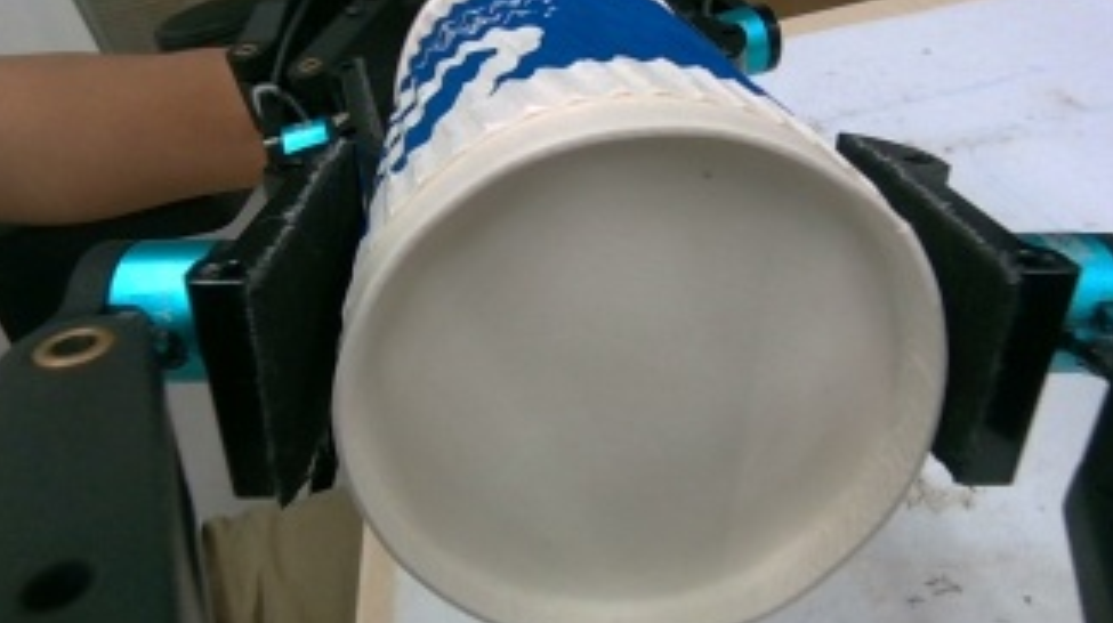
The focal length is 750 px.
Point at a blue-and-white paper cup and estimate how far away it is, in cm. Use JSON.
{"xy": [642, 374], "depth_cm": 7.2}
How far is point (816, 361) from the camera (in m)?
0.073
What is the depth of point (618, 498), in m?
0.077
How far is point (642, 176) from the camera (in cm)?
6.5
